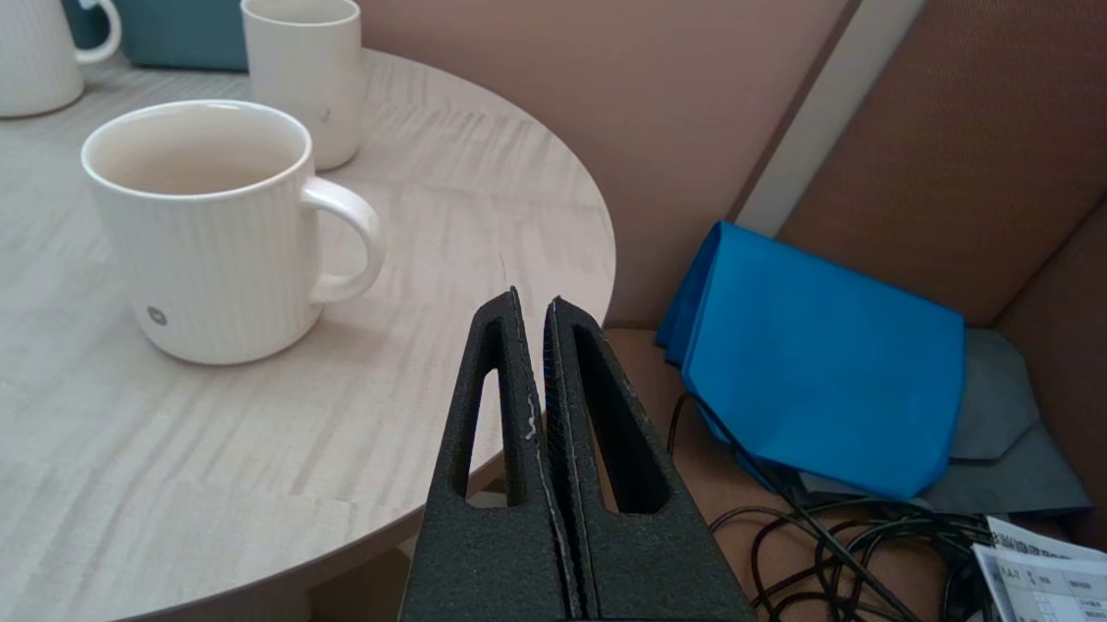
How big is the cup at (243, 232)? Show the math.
True span: about 11.7 cm
Edges: (197, 100), (285, 348)
Apparent span = sqrt((285 - 197)^2 + (348 - 100)^2) = 263 px
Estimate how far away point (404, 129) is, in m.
0.49
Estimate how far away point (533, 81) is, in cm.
65.4
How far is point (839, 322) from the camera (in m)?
0.63
